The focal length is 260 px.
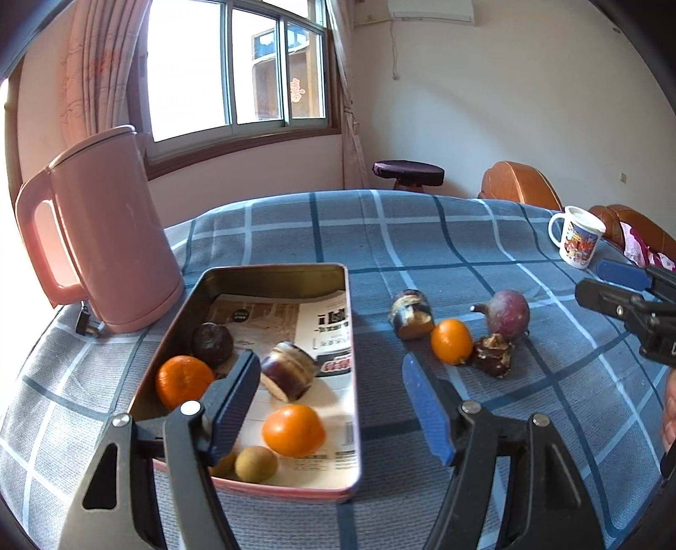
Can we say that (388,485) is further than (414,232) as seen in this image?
No

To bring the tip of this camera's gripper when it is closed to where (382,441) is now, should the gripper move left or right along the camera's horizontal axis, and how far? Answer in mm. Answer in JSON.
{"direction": "right", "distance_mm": 36}

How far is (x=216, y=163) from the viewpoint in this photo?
107.6cm

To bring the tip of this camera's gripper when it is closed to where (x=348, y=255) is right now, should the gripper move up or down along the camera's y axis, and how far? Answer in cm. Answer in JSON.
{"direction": "up", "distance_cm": 8.2}

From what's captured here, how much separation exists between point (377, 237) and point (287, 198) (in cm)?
16.2

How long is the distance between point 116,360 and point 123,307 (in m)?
0.063

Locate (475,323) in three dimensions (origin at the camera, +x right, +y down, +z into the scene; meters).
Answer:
(0.155, 0.036, 0.243)

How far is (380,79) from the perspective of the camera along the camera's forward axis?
6.061ft

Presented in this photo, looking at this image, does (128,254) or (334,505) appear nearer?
(334,505)

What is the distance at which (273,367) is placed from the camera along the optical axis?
16.8 cm

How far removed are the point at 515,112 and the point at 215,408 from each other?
274.3 centimetres

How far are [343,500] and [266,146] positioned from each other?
1628mm

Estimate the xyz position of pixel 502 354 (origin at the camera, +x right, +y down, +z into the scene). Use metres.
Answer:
(0.143, 0.054, 0.175)

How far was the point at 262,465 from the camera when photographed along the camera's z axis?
0.124 meters

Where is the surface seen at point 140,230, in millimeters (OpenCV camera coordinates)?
(-216, -67, 231)

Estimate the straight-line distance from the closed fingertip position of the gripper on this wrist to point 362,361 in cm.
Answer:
9.4

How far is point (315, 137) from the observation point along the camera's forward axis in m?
1.761

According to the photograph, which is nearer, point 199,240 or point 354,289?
point 354,289

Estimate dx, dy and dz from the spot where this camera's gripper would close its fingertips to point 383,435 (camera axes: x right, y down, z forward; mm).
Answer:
(38, 68, 29)

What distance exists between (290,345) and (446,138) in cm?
255.5

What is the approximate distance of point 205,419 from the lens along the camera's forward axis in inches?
2.70

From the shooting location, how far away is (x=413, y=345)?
0.739ft

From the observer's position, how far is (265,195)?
1.478m

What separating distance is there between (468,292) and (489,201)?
9.97 inches

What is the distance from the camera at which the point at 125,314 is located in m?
0.235

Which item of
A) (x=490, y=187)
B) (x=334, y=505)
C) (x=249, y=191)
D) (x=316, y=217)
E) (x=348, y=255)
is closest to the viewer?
(x=334, y=505)

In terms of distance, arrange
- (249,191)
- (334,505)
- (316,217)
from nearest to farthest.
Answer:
1. (334,505)
2. (316,217)
3. (249,191)
